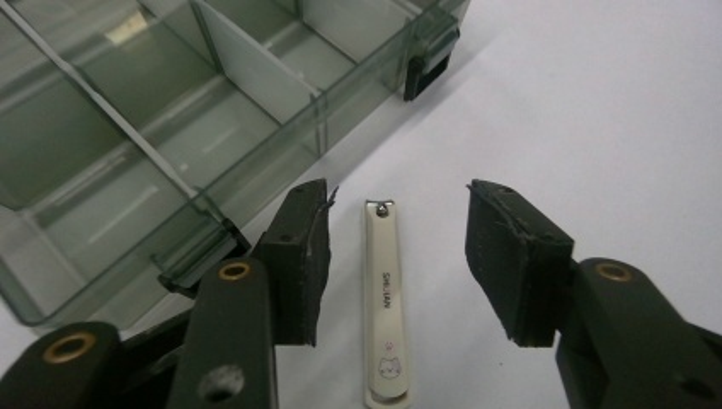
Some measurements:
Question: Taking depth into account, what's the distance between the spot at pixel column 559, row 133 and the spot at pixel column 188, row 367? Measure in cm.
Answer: 17.3

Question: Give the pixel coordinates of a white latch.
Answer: not in this picture

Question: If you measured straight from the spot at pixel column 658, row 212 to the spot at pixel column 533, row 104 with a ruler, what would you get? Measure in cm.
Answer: 7.0

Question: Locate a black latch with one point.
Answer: column 423, row 72

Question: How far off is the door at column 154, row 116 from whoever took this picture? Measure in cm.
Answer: door not found

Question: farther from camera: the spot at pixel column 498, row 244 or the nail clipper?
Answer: nail clipper

